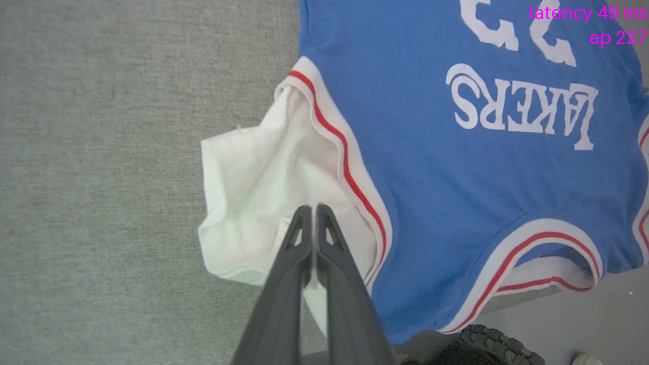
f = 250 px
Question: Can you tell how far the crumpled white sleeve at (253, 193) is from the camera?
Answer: 116 mm

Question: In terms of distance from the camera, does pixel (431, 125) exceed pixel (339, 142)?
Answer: yes

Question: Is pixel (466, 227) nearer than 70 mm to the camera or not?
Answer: no

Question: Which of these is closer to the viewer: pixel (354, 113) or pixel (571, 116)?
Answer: pixel (354, 113)

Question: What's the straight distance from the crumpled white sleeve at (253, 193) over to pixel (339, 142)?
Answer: 49 mm

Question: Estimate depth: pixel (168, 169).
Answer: 119 mm

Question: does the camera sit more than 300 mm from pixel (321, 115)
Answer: no

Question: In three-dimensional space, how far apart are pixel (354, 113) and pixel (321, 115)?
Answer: 24 mm

